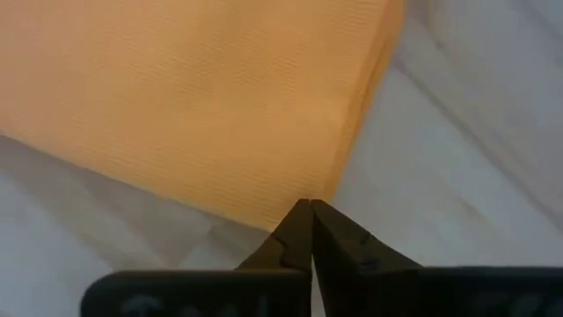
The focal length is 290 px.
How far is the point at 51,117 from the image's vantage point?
0.404ft

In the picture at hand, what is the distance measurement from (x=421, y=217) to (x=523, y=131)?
6.9cm

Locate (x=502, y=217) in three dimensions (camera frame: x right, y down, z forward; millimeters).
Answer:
(109, 28, 140)

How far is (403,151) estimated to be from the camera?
13.7 centimetres

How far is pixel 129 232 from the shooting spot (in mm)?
127

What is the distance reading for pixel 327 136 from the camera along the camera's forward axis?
0.127 metres

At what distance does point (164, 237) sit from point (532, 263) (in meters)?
0.179

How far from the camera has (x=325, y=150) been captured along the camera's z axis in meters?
0.127

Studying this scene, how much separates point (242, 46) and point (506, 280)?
124 millimetres

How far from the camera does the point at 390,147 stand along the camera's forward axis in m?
0.137

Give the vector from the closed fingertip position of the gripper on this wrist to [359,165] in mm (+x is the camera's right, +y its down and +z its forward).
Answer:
(26, -16, 27)

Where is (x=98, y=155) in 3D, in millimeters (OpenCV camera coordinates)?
(-80, -2, 124)

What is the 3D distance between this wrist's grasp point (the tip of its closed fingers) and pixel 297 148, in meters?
0.030

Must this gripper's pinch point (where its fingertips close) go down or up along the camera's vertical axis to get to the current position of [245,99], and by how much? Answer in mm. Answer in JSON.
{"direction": "up", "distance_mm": 46}

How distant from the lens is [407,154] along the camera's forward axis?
13.8cm

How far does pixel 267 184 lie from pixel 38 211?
0.102 metres

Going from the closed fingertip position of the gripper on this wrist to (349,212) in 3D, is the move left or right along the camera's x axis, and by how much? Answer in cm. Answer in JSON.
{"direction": "right", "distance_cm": 2.1}

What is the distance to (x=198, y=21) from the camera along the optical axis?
0.129 meters

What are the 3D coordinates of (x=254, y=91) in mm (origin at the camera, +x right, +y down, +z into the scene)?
(-12, -31, 128)

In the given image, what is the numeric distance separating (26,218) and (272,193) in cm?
10.8

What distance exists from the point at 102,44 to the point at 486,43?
0.601ft

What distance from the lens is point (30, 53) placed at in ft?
0.405
